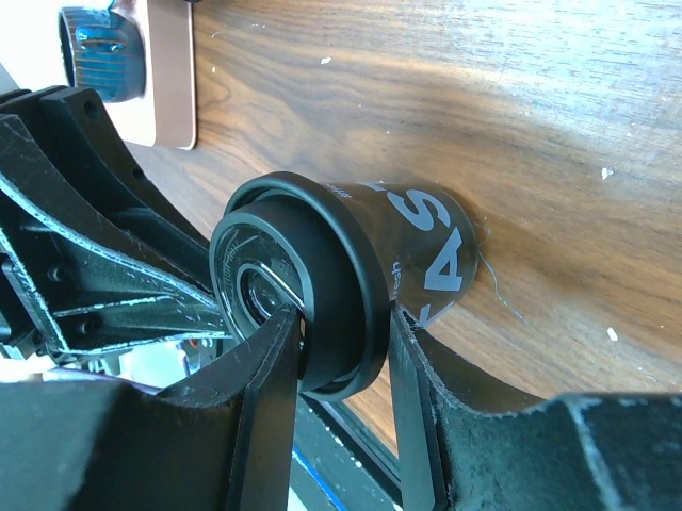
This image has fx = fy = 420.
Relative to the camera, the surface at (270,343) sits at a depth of 11 centimeters.
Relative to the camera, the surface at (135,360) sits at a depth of 75 centimeters.
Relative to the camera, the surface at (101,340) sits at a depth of 19 centimeters.
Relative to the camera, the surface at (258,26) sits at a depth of 30 centimeters.
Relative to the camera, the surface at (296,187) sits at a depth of 14 centimeters.
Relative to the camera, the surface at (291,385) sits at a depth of 11 centimeters.
